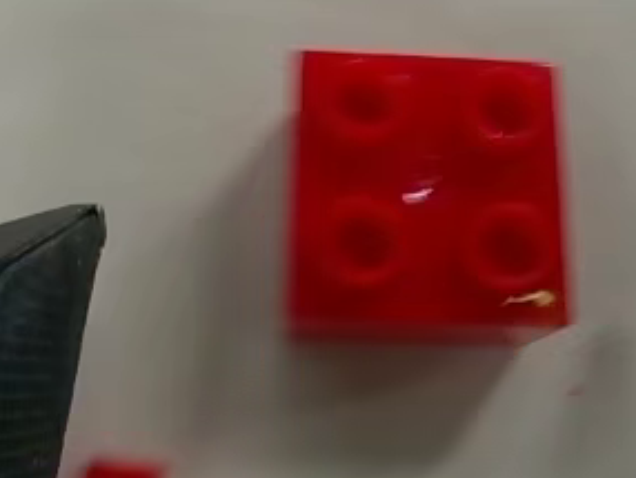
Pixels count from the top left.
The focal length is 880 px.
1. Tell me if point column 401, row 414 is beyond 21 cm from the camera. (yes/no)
no
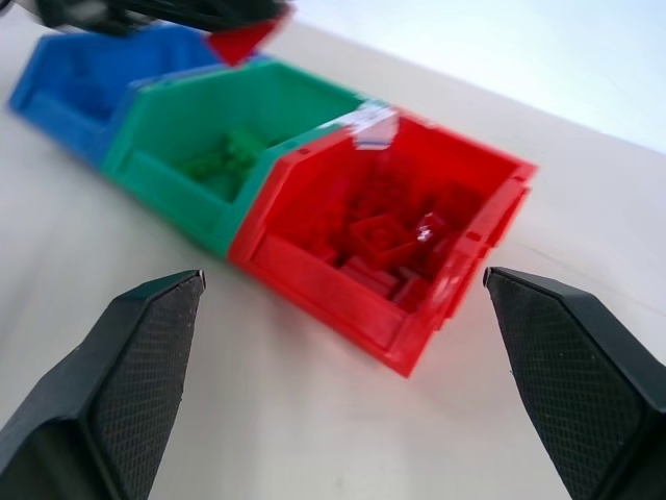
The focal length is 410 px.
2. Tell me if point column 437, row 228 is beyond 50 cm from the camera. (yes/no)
no
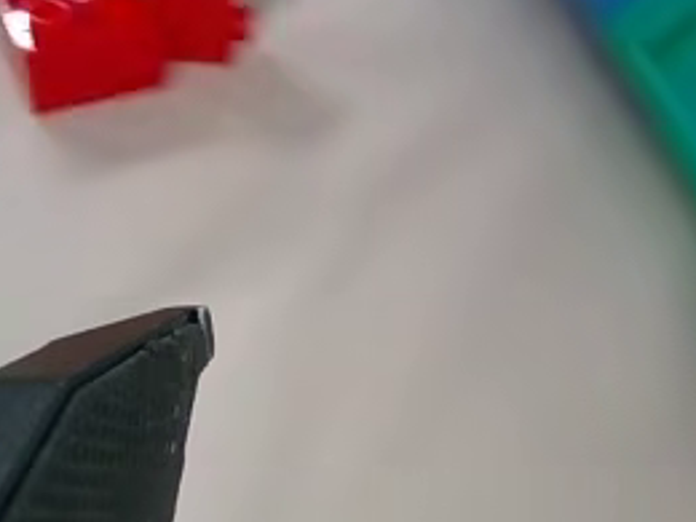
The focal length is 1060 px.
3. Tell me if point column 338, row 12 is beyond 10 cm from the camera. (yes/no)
yes
